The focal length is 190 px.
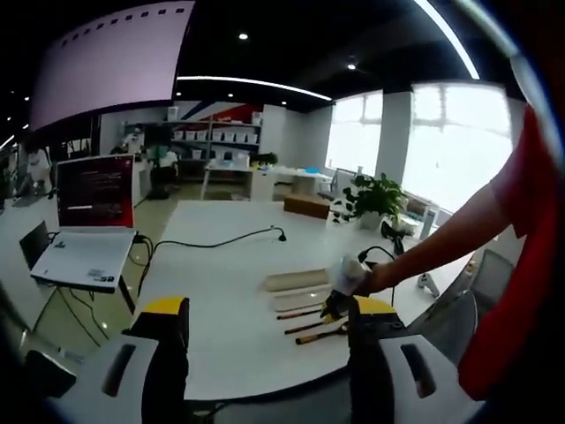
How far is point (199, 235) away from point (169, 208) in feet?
9.123

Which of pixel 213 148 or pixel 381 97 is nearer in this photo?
pixel 381 97

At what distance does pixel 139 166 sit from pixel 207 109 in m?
3.114

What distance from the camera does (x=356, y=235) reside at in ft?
3.254

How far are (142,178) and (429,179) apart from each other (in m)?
5.216

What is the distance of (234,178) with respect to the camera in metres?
5.096

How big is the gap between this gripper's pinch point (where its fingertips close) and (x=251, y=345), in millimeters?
317

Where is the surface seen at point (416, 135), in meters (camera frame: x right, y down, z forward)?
(2.217, -1.263, 2.160)

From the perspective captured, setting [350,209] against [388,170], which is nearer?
[350,209]

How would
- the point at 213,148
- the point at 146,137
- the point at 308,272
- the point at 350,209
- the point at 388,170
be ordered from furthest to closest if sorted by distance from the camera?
the point at 213,148 → the point at 146,137 → the point at 388,170 → the point at 350,209 → the point at 308,272

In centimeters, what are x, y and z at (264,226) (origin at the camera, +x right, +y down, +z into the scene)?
(-6.5, 5.9, 95.0)

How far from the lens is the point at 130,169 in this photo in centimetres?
42.2

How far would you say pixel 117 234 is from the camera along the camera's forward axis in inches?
16.46

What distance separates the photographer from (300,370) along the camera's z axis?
0.280 m

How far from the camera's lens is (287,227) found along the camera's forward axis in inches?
38.54

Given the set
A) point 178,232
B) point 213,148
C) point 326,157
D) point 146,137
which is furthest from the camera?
point 213,148

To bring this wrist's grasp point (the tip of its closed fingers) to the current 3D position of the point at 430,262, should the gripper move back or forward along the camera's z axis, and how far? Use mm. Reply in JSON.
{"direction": "forward", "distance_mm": 134}

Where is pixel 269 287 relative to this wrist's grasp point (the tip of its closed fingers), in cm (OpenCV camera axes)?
(-1.9, 16.2, 39.4)

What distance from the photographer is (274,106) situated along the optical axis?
531.6 cm

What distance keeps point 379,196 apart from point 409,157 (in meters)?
2.134

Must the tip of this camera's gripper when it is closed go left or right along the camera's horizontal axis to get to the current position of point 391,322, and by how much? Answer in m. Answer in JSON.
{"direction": "right", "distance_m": 0.061}

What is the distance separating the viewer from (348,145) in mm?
3866

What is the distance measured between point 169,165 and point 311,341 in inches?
179.30

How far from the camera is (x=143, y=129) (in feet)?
10.980

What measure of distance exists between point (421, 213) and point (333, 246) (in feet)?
5.524

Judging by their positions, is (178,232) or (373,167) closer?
(178,232)

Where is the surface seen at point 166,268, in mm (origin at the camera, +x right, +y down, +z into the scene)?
(-360, 176, 514)
